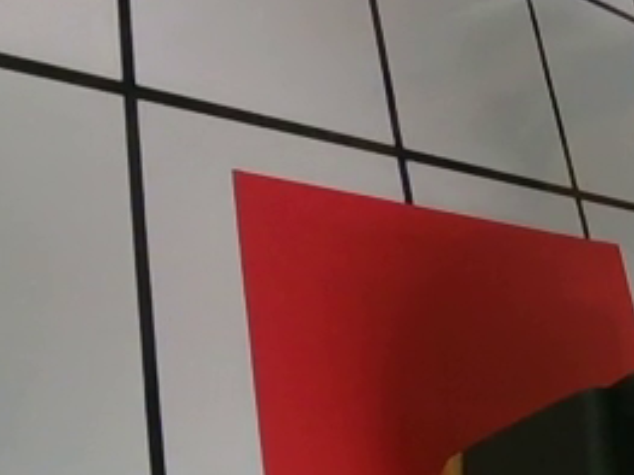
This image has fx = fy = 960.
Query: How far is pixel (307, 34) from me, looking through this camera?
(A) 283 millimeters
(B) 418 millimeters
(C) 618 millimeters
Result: A
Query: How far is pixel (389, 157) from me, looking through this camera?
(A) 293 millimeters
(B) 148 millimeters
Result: A
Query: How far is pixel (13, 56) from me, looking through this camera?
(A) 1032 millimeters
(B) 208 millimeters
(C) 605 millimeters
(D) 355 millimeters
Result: B
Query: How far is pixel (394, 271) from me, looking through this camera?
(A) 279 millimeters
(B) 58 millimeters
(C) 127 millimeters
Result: A
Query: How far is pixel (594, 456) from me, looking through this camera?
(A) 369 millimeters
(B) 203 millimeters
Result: B
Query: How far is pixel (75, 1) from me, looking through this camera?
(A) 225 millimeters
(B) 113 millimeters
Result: A
